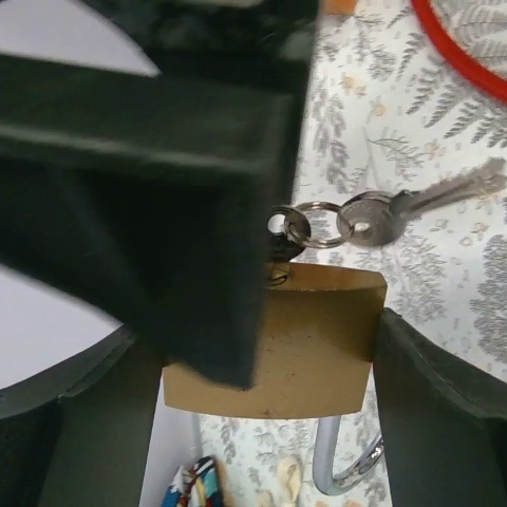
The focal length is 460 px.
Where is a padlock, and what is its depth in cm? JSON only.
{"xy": [322, 308], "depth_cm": 12.8}
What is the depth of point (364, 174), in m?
0.38
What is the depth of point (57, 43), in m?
0.53
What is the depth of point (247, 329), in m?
0.09
